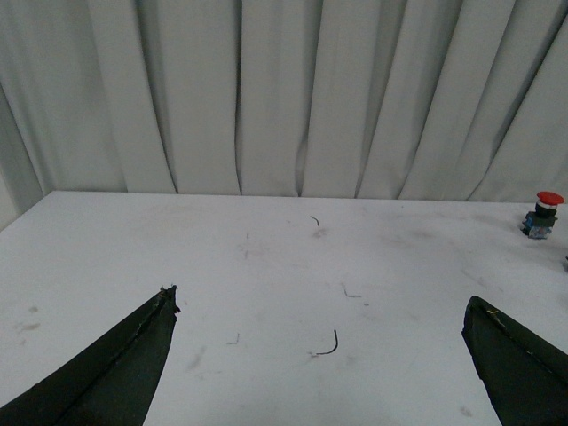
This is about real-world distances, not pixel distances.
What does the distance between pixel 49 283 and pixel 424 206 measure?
0.63 m

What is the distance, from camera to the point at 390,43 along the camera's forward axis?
0.53 meters

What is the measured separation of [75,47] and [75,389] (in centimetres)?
61.7

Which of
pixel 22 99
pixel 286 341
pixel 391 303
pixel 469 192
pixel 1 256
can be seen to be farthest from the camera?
pixel 469 192

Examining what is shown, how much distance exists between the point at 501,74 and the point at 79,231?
0.71 metres

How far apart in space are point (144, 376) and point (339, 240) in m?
0.51

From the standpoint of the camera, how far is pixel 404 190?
2.245 ft

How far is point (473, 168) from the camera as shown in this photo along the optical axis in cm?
65.1

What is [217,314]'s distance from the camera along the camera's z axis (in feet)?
1.41

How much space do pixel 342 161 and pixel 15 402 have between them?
61.2 cm

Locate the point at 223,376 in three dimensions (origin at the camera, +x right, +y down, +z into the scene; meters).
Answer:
(-0.062, 0.161, 0.358)

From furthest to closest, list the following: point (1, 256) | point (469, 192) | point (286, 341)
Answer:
point (469, 192) > point (1, 256) > point (286, 341)

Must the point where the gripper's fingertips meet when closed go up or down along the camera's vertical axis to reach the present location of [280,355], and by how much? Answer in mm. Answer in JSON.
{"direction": "down", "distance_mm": 128}

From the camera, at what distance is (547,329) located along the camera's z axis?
1.408 feet

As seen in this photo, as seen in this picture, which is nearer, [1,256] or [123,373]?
[123,373]

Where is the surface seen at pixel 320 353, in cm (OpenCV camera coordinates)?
(4.0, 14.9, 38.7)

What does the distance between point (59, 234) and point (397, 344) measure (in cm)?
52.8

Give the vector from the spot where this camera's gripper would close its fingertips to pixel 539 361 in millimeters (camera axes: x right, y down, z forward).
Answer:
(45, 9, -28)

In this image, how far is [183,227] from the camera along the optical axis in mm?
590

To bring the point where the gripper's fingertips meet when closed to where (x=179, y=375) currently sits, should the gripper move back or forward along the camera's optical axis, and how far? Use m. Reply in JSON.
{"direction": "forward", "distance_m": 0.254}

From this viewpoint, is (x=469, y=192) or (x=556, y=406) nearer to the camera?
(x=556, y=406)

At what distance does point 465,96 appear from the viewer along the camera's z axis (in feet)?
1.83

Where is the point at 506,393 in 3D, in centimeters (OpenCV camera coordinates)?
(5.3, 4.2, 8.3)

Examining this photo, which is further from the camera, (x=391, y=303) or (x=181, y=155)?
(x=181, y=155)

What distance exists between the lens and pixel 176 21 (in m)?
0.50

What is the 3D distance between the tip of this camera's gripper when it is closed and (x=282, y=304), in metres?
0.36

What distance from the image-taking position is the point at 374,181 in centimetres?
67.2
